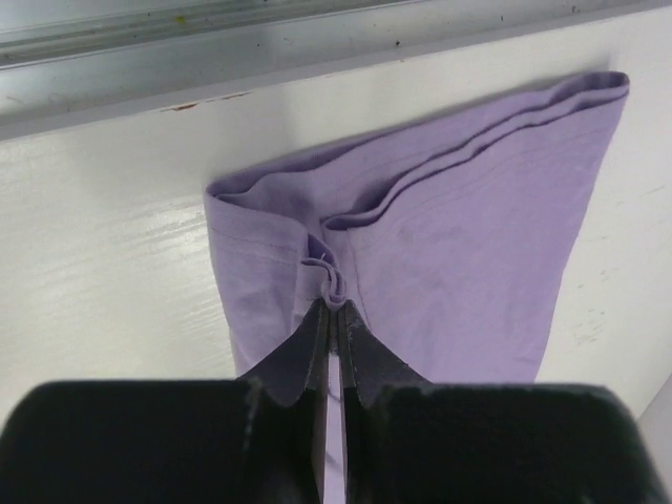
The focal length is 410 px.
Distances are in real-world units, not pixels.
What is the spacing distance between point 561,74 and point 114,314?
22.1 centimetres

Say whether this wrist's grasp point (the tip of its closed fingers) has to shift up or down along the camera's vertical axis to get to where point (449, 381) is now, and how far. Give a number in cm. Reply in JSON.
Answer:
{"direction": "down", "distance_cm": 7.2}

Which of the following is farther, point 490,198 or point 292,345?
point 490,198

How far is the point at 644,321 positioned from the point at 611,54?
32.1 centimetres

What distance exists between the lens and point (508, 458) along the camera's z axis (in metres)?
0.030

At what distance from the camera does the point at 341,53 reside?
0.156 m

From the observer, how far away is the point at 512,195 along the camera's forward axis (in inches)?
8.31

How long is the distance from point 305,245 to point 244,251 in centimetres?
2.5

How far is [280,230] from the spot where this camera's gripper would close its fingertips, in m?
0.034

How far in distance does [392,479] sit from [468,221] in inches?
7.60

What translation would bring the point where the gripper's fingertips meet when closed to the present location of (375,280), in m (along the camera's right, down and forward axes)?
(0.019, -0.006, 0.052)

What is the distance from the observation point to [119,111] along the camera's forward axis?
0.131 m

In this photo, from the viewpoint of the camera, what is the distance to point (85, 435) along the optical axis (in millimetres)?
31

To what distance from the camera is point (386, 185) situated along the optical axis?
0.176 meters

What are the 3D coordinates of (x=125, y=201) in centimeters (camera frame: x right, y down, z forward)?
(-7.4, -2.0, 14.2)

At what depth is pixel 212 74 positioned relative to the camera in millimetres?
144

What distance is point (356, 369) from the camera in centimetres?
8.2

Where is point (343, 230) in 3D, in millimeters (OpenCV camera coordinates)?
(2, -12, 173)

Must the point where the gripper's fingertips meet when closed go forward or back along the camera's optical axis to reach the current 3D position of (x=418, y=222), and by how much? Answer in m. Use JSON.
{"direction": "forward", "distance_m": 0.044}

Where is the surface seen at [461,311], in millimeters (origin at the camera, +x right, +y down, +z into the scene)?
(75, 32, 253)

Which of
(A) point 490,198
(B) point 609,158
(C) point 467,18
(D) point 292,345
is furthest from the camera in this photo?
(B) point 609,158

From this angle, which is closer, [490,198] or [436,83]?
[436,83]

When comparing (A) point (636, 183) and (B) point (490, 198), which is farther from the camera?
(A) point (636, 183)

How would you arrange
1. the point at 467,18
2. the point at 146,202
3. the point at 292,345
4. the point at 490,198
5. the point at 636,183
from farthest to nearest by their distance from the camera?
the point at 636,183
the point at 490,198
the point at 467,18
the point at 146,202
the point at 292,345

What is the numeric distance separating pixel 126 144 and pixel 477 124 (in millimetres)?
139

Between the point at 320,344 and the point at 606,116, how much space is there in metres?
0.184

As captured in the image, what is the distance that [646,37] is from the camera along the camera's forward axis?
194 mm
